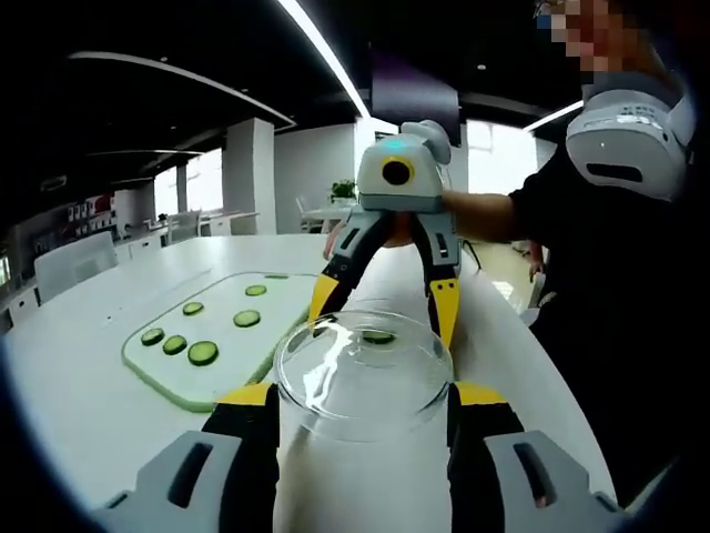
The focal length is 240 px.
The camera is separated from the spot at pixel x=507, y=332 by 215 mm.
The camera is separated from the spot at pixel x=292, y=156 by 4554 mm.
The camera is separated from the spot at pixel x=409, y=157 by 165 mm.
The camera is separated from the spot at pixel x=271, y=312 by 261 mm.
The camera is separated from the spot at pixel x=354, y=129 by 4208 mm.
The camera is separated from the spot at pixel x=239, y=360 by 173 mm.
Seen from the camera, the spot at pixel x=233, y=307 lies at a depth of 271 mm.
